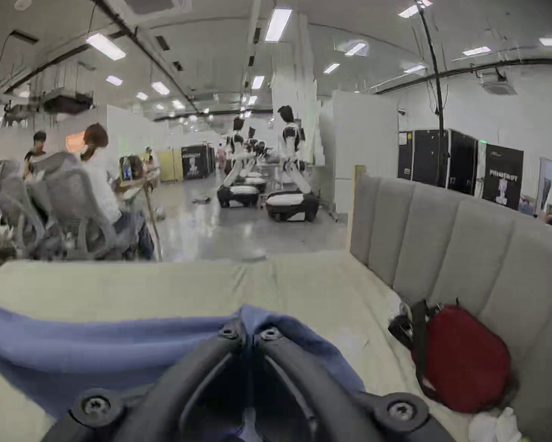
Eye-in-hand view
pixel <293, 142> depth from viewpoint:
2567 millimeters
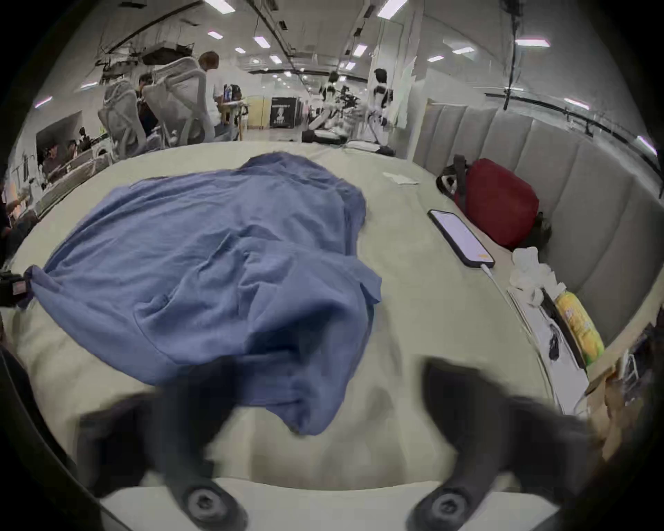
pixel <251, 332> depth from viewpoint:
107 millimeters
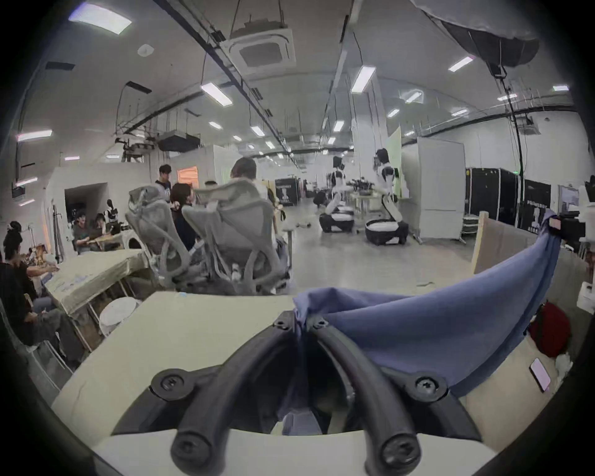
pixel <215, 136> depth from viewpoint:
5766 millimeters
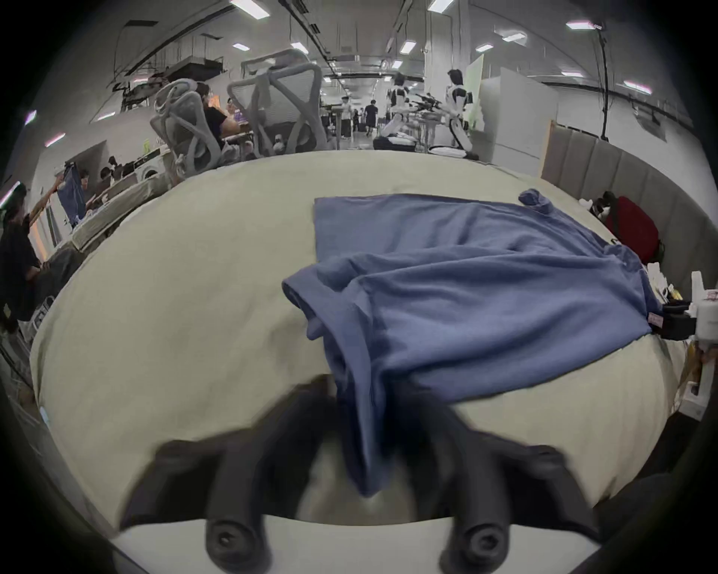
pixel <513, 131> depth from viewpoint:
1899 millimeters
